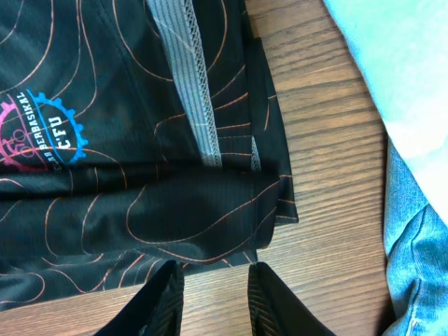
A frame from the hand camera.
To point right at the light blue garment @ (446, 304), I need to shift 15.4 centimetres right and 9.5 centimetres down.
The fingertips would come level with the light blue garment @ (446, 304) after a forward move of 7.2 centimetres.
